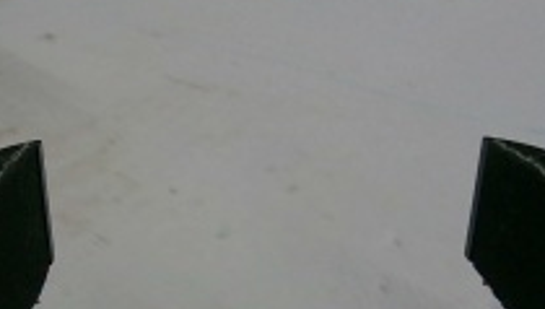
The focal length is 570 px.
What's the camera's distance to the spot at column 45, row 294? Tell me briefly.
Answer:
From the lens, the spot at column 45, row 294 is about 17.3 cm away.
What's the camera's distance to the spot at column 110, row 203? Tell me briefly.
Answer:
From the lens, the spot at column 110, row 203 is about 20.7 cm away.
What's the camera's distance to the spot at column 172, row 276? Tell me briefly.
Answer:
From the lens, the spot at column 172, row 276 is about 17.6 cm away.
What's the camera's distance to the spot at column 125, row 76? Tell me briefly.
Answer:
From the lens, the spot at column 125, row 76 is about 29.0 cm away.
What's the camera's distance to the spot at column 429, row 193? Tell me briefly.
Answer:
From the lens, the spot at column 429, row 193 is about 20.1 cm away.
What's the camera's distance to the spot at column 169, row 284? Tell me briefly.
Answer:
From the lens, the spot at column 169, row 284 is about 17.4 cm away.
